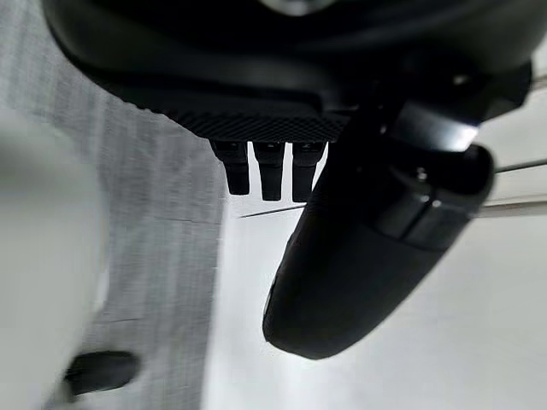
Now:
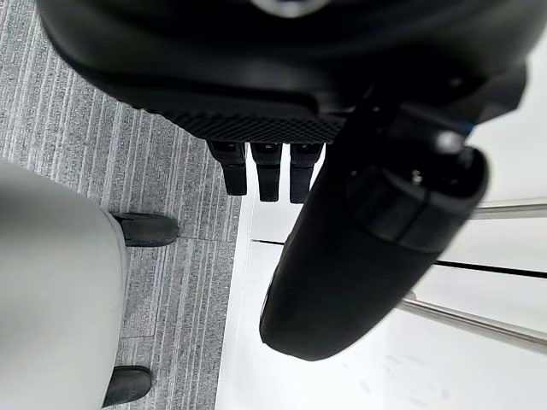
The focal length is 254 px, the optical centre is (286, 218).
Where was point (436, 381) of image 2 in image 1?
hidden
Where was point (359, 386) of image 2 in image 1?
hidden
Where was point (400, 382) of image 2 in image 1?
hidden
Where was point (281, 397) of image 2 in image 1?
[273, 357]
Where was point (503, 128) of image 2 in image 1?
hidden
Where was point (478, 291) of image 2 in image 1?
hidden
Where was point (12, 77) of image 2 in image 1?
out of view
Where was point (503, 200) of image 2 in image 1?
hidden
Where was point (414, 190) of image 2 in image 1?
on the gripper
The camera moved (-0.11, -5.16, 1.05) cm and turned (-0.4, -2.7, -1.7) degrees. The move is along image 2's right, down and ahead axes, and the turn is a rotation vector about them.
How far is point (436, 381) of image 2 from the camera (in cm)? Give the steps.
Match in image 1: hidden, so can't triangulate
Depth by eye ≈ 16.7 cm
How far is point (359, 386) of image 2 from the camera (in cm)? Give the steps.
Match in image 1: hidden, so can't triangulate
Depth by eye ≈ 22.3 cm
